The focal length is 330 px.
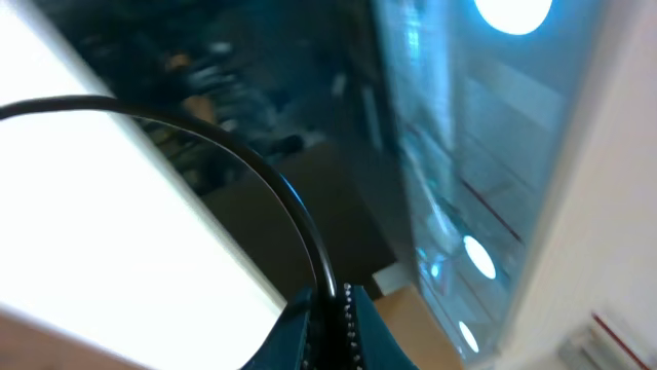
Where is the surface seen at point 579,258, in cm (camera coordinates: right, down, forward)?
(113.0, 33.1, 150.0)

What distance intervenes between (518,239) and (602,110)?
666 mm

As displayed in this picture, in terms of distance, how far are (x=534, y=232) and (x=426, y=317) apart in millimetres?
581

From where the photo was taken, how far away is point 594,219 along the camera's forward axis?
126.7 centimetres

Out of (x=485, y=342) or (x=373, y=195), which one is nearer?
(x=373, y=195)

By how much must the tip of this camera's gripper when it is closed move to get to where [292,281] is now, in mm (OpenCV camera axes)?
(-112, 245, 878)

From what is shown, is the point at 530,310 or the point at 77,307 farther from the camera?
the point at 530,310

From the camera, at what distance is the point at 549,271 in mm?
1485

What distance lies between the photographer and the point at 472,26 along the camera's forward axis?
90.6 cm

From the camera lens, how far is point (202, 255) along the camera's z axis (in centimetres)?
69.0

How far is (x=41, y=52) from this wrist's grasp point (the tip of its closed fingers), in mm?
511

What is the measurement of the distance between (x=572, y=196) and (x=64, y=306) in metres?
1.397

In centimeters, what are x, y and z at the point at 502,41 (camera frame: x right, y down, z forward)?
(45.5, -38.1, 87.6)

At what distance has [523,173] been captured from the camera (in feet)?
3.661

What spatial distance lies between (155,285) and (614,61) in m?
1.113

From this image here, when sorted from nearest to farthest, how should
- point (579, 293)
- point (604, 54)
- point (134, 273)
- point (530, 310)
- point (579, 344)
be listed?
point (134, 273)
point (604, 54)
point (530, 310)
point (579, 293)
point (579, 344)

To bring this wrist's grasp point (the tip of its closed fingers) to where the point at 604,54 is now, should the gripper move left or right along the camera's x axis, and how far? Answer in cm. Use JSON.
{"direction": "right", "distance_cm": 61.3}

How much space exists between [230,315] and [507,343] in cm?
201.5

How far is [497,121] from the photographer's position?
105.4 centimetres

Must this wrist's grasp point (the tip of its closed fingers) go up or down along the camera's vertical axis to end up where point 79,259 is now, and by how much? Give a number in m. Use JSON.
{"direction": "down", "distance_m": 0.097}

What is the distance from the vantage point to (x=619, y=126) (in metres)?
0.903

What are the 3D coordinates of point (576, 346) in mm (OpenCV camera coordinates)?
(2044, 1342, 2747)

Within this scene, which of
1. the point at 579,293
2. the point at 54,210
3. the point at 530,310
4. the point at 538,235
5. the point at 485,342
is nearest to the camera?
the point at 54,210

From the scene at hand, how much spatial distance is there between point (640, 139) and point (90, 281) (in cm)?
144.8

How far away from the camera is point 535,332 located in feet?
7.167

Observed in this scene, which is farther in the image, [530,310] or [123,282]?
[530,310]

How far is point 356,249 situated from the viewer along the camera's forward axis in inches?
45.82
